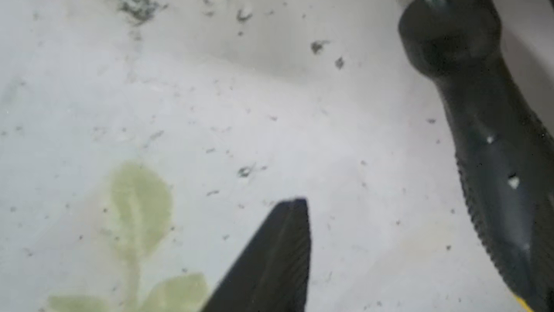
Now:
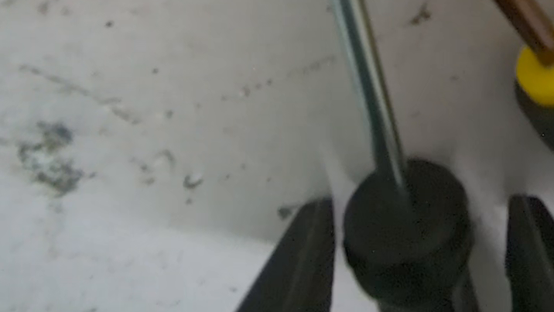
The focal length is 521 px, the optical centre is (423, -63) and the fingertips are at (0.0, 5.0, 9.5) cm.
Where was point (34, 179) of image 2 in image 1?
[120, 8]
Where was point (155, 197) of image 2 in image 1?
[214, 28]
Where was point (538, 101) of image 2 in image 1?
out of view
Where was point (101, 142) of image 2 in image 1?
out of view
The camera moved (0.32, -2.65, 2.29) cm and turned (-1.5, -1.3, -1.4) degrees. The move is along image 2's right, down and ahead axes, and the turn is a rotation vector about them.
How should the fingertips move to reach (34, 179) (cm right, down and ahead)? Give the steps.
Match in image 1: (120, 8)
Lens distortion: small
Without the rotation = (120, 8) rotated by (1.5, 1.3, 1.4) degrees = (135, -14)
Shift in y = -14 − 179 = -193 px
Pixels from centre = -14 − (-63) = 49 px
Depth = (focal length × move down − pixels from centre × move ahead) / shift = (521 × (-2.65) − 49 × 2.29) / (-193) = (-1380.65 − 112.21) / (-193) = -1492.86 / (-193) = 7.7 cm
Right of the camera ≈ -5.8 cm
Down from the camera ≈ 3.4 cm
From the fingertips = (right, down, depth) − fingertips = (-5.8, 3.4, 7.7) − (0.0, 5.0, 9.5) = (-5.8, -1.6, -1.8) cm
Is that point where the fingertips would close? no
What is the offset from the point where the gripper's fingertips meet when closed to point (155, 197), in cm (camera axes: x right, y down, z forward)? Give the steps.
Match in image 1: (214, 28)
Lens distortion: small
Without the rotation = (214, 28) rotated by (1.5, 1.3, 1.4) degrees = (226, 8)
Shift in y = 8 − 197 = -189 px
Pixels from centre = 8 − (-63) = 71 px
Depth = (focal length × move down − pixels from centre × move ahead) / shift = (521 × (-2.65) − 71 × 2.29) / (-189) = (-1380.65 − 162.59) / (-189) = -1543.24 / (-189) = 8.2 cm
Right of the camera ≈ -4.2 cm
Down from the camera ≈ 3.8 cm
From the fingertips = (right, down, depth) − fingertips = (-4.2, 3.8, 8.2) − (0.0, 5.0, 9.5) = (-4.2, -1.2, -1.3) cm
Is that point where the fingertips would close? maybe
